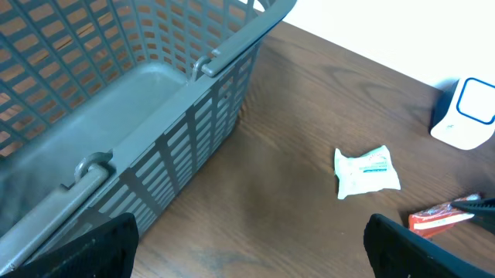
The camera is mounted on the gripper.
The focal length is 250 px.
[INFO] the red snack packet near (430, 221) lateral offset from jaws: right 291 millimeters
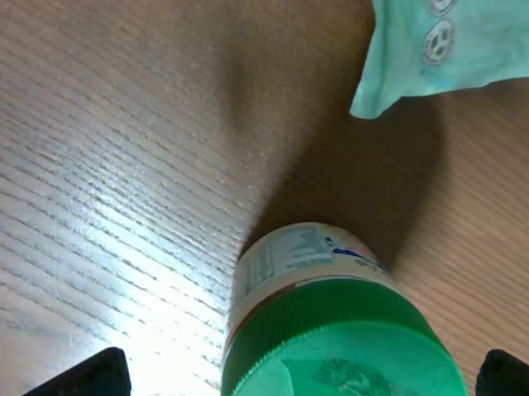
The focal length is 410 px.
[INFO] the green lid near (344, 382) lateral offset from jaws: right 11 millimeters
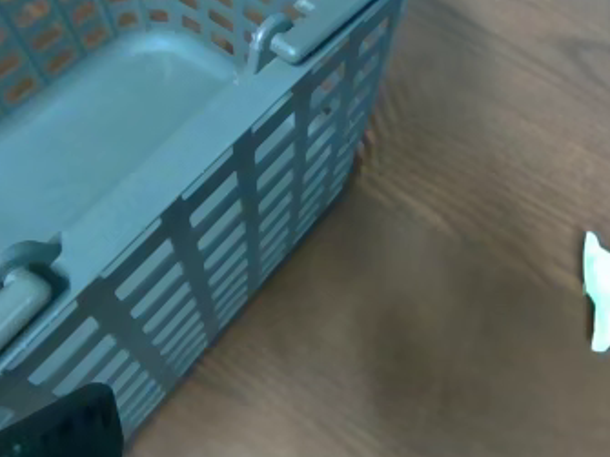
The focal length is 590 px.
[INFO] the grey basket near (81, 164) lateral offset from jaws: left 226 millimeters
